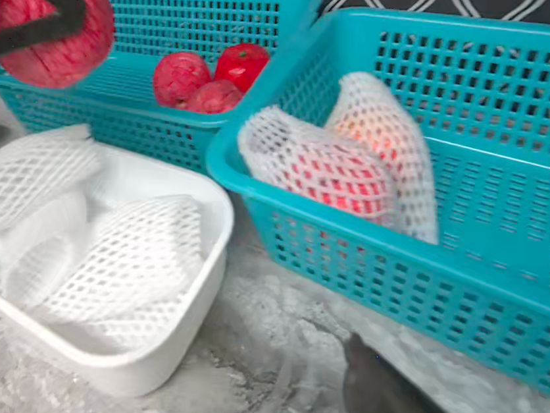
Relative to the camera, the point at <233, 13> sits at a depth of 535 mm.
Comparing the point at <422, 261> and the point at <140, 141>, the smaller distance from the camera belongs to the point at <422, 261>.
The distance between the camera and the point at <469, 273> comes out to 253 mm.
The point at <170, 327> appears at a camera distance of 275 mm.
